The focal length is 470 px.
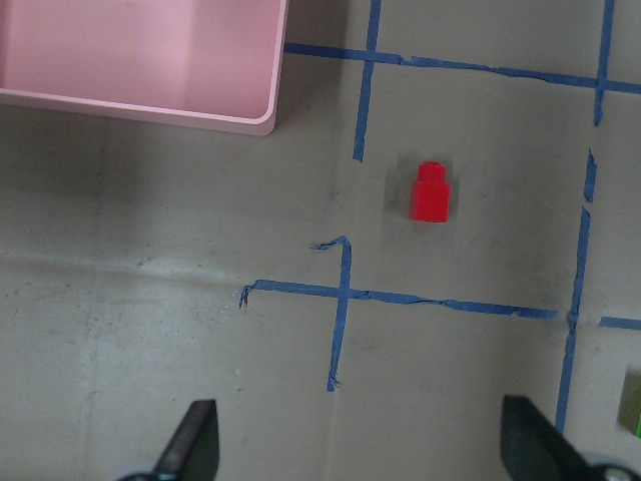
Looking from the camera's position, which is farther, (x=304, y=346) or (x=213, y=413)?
(x=304, y=346)

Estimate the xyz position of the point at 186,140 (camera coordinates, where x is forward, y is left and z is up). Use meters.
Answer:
(0.466, 0.136, 0.100)

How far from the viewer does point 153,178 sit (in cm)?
46.7

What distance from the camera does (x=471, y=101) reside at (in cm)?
46.9

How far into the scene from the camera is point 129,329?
0.47 metres

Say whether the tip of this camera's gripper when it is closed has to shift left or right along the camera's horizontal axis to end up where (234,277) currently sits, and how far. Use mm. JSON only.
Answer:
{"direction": "left", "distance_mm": 101}

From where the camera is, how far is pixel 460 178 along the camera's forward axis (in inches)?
18.55

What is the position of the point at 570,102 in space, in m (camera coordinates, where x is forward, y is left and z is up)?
(0.470, -0.251, 0.139)

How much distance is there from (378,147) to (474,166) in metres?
0.10

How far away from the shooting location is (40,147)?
0.47 m

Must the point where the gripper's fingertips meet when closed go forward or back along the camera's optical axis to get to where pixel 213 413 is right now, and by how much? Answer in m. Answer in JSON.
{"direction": "back", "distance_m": 0.020}

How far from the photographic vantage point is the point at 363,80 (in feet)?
1.53

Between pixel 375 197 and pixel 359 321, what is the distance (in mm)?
126

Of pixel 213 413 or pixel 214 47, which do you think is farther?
pixel 214 47

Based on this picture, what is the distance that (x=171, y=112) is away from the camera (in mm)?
368

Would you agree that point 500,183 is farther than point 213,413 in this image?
Yes

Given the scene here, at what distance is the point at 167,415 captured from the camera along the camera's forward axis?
1.560ft

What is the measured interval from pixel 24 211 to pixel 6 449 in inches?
9.65

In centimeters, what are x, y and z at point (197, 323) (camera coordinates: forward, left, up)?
(47.2, 12.6, -8.4)

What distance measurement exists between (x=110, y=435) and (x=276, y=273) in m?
0.24

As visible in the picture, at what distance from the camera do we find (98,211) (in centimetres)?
46.8

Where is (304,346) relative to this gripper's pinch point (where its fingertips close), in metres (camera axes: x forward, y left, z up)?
(0.314, 0.030, -0.050)

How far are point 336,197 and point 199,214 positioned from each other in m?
0.14

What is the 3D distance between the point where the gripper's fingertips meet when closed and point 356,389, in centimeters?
33.1

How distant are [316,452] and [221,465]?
9.9 centimetres
